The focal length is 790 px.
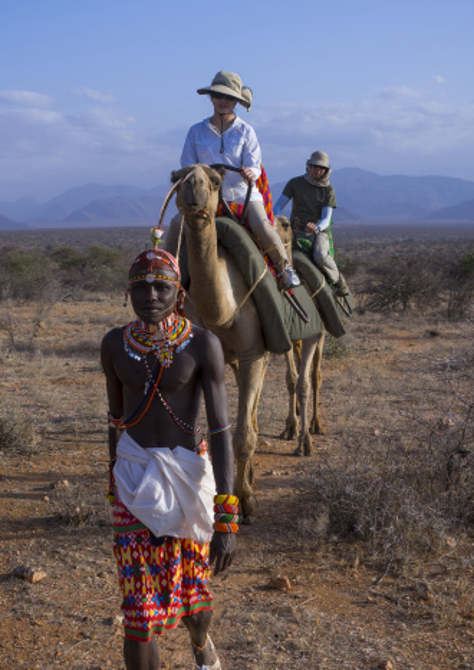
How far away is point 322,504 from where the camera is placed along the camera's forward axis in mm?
5903

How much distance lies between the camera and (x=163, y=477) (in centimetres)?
310

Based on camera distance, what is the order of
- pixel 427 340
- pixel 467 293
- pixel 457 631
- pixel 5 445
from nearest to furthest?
pixel 457 631 → pixel 5 445 → pixel 427 340 → pixel 467 293

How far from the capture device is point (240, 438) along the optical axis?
18.7ft

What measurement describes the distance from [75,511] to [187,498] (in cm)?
290

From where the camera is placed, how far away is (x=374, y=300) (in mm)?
21451

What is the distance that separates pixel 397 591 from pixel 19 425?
4228mm

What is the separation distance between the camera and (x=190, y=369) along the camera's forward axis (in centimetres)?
319

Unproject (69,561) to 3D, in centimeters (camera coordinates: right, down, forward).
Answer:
(-111, 151, 520)

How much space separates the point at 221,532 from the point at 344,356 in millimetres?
10736

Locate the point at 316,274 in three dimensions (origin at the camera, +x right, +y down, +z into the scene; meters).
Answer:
(0.83, -0.63, 8.33)

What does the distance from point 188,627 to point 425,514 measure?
2.50 metres

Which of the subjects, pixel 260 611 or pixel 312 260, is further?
pixel 312 260

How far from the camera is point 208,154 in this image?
6.11 m

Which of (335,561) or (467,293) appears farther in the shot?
(467,293)

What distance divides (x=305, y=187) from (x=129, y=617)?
632 cm

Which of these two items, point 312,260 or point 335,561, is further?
point 312,260

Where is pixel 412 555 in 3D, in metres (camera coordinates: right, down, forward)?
(1.15, 1.44, 5.17)

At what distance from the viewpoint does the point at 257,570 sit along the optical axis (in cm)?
519

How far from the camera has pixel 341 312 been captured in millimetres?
9035

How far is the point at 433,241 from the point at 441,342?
210 feet

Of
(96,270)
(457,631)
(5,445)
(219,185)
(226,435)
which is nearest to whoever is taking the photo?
(226,435)

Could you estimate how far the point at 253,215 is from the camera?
622 cm
